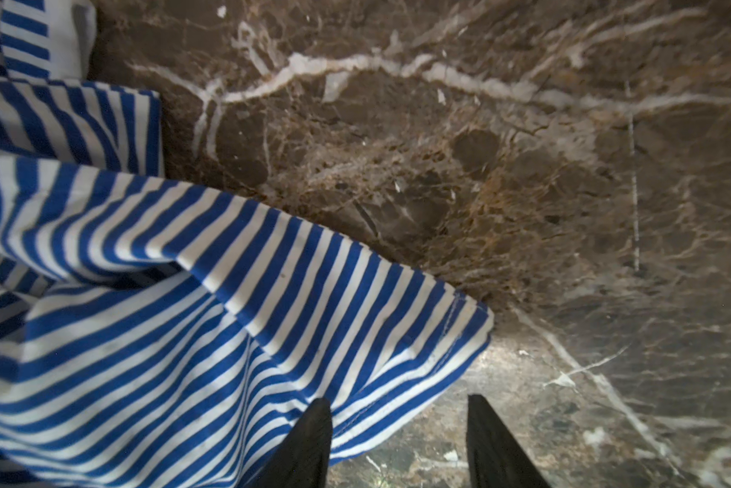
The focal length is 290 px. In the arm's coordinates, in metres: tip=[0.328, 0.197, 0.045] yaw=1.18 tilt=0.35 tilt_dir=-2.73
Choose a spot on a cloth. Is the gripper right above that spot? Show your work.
Cloth: pixel (184, 311)
Where the gripper would land: (412, 374)
Error right in the picture: about -0.080 m
Error up in the picture: about 0.026 m
Picture right, in the arm's axes = (cos(yaw), sin(yaw)) = (cos(1.18), sin(1.18)) = (0.381, 0.925)
Picture up, in the arm's axes = (-sin(yaw), cos(yaw)) = (-0.925, 0.381)
Move = error right * picture right + error up * picture up = -0.080 * (0.381, 0.925) + 0.026 * (-0.925, 0.381) = (-0.055, -0.064) m
New position = tip + move = (0.328, 0.197) + (-0.055, -0.064) = (0.273, 0.133) m
Length of the move = sqrt((-0.055)^2 + (-0.064)^2) = 0.084 m
Lined up (within 0.02 m)? 0.084 >= 0.02, so no
